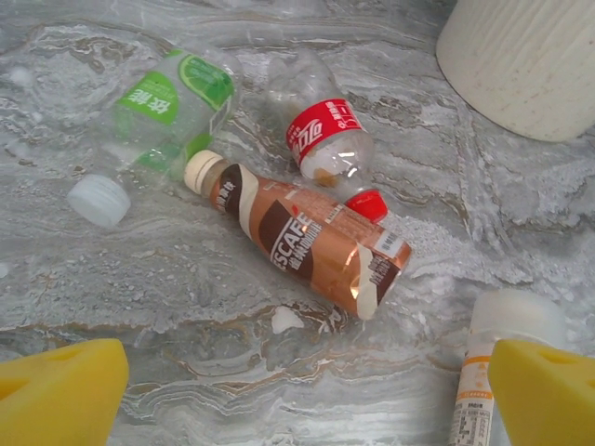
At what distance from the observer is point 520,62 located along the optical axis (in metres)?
0.362

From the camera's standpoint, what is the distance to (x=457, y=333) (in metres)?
0.274

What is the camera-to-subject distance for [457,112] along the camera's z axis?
1.362 ft

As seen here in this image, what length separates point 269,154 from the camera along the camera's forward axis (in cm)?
31.6

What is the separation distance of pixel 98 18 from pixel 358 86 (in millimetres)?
267

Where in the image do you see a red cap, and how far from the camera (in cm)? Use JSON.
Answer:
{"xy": [368, 205], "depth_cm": 26.0}

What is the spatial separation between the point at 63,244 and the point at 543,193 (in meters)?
0.437

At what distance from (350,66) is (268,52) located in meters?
0.094

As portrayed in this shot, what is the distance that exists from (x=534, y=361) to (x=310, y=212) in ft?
0.531

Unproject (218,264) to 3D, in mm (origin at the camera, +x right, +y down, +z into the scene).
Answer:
(-58, 29, 256)

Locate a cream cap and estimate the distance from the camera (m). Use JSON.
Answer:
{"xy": [199, 172], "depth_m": 0.256}

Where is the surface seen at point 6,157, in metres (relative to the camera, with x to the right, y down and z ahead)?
(-0.210, -0.047, 0.256)

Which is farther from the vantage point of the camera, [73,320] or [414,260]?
[414,260]

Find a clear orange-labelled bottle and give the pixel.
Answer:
(474, 400)

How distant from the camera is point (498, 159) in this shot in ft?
1.283

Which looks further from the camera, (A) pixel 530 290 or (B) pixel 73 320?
(A) pixel 530 290

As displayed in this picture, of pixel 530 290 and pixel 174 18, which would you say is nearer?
pixel 530 290

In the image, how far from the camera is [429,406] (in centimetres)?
24.1

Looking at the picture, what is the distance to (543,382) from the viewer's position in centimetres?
7.3

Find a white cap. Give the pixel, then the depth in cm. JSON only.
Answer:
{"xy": [100, 201], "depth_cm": 21.3}

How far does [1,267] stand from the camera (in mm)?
220
